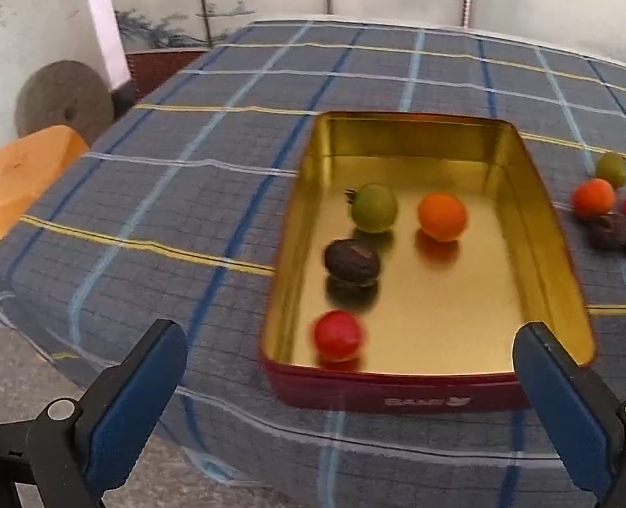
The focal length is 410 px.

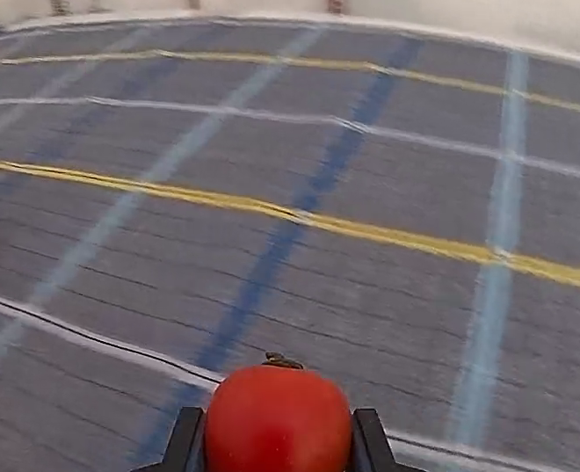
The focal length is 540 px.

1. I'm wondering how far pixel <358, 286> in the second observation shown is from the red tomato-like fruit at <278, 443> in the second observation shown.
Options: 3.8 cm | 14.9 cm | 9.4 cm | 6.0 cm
14.9 cm
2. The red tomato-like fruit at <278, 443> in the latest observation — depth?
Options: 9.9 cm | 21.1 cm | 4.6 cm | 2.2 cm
9.9 cm
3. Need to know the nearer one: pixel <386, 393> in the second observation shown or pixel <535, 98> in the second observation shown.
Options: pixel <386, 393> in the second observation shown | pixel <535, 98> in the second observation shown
pixel <386, 393> in the second observation shown
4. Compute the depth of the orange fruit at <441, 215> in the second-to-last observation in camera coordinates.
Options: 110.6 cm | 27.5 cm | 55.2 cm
27.5 cm
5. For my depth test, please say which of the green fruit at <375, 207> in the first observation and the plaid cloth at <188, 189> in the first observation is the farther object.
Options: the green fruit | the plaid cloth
the plaid cloth
